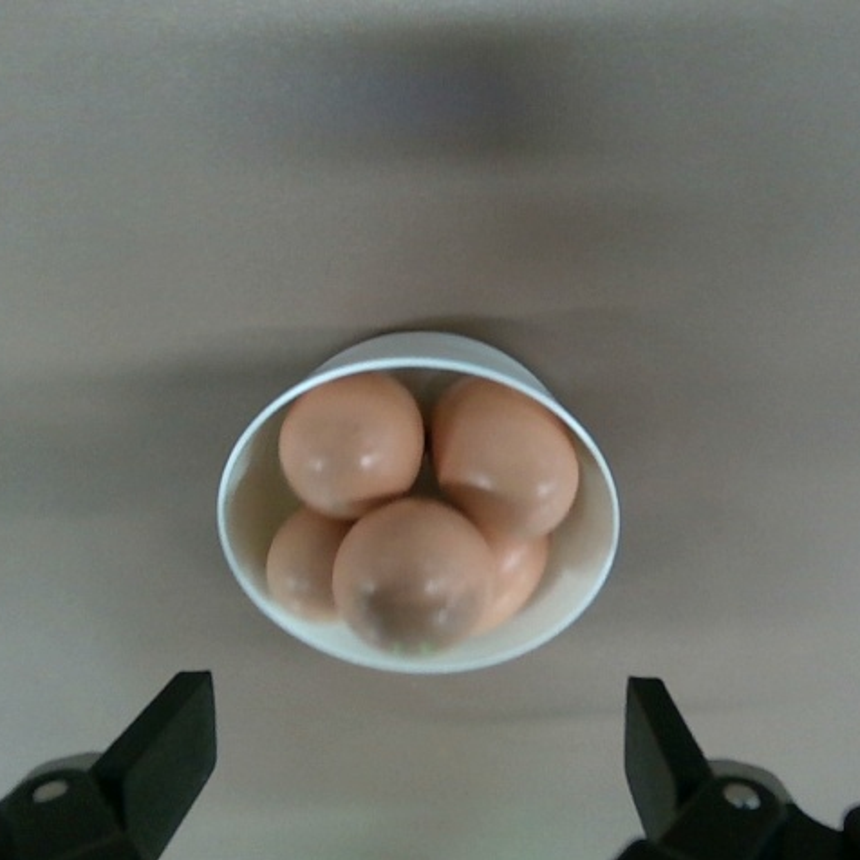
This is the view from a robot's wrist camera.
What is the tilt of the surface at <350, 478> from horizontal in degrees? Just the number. 14
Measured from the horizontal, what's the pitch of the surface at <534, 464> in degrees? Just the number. 28
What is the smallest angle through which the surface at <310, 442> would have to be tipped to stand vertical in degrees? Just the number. 59
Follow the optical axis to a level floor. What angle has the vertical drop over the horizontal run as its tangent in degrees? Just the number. 59
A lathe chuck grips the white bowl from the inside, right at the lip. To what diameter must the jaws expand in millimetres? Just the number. 114
